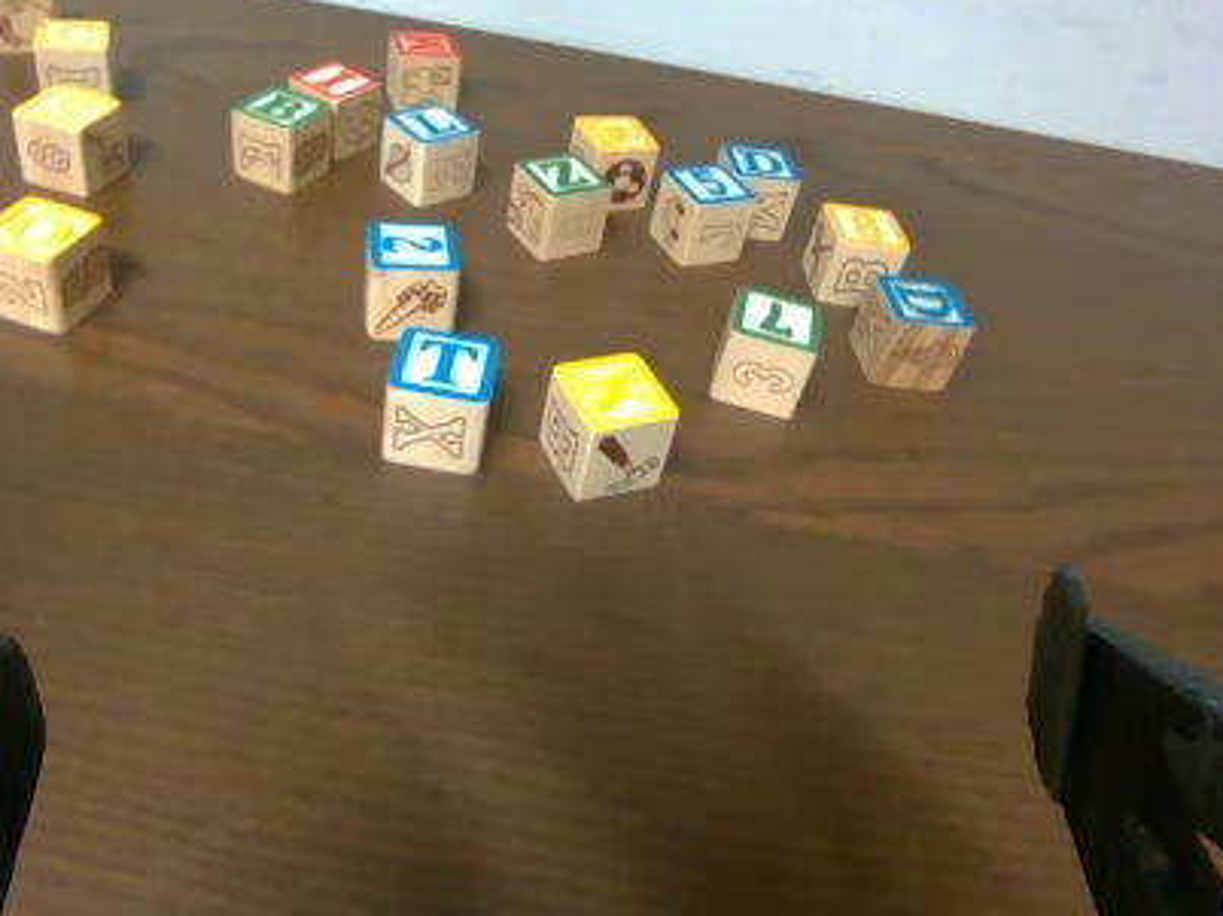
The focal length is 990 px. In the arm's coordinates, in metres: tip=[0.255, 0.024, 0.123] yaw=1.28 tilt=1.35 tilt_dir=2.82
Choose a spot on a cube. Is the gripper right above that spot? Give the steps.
Cube: pixel (606, 412)
Where the gripper would land: below the image
Offset right in the image ~ 0.034 m
Offset up in the image ~ 0.163 m
Image right, in the arm's axes = (cos(yaw), sin(yaw)) = (cos(1.28), sin(1.28)) = (0.287, 0.958)
Image up, in the arm's axes = (-sin(yaw), cos(yaw)) = (-0.958, 0.287)
Move = offset right * image right + offset up * image up = 0.034 * (0.287, 0.958) + 0.163 * (-0.958, 0.287) = (-0.146, 0.079) m
New position = tip + move = (0.255, 0.024) + (-0.146, 0.079) = (0.109, 0.103) m
Length of the move = sqrt((-0.146)**2 + 0.079**2) = 0.166 m
Lined up (within 0.02 m)? 0.166 >= 0.02, so no
